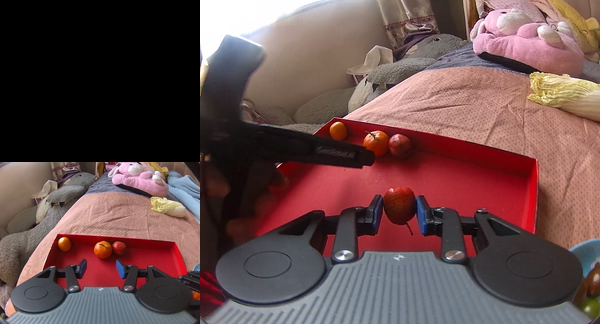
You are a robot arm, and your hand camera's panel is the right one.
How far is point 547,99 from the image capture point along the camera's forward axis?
0.27 meters

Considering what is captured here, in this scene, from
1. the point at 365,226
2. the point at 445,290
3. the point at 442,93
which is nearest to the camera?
the point at 445,290

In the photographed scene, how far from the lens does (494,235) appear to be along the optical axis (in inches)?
2.60

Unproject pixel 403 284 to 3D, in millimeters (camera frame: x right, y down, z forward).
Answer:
(1, 36, 44)

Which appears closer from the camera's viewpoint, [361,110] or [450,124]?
[450,124]

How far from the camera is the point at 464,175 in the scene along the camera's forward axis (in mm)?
220

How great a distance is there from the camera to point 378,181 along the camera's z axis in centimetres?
24.1

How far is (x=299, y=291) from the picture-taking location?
0.04 meters

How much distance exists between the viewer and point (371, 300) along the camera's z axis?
37mm

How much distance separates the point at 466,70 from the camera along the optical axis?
0.42 meters

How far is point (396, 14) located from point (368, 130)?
4.562 feet

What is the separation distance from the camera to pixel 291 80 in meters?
0.93

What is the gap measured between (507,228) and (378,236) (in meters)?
0.14

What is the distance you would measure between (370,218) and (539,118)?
32.5cm

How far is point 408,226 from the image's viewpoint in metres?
0.19

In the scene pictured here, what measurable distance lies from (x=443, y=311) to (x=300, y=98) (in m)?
1.23

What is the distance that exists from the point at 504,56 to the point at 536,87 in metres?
0.17

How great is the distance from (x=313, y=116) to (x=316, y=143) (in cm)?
92.1

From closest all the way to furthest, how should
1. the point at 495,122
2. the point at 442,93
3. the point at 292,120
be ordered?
the point at 495,122
the point at 442,93
the point at 292,120

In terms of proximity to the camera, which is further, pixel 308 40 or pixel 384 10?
pixel 384 10

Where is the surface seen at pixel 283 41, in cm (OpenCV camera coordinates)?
(-69.7, -69.4, 80.0)

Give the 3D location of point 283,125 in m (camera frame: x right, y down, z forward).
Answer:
(-0.591, -0.160, 0.812)

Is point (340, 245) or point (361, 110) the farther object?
point (361, 110)
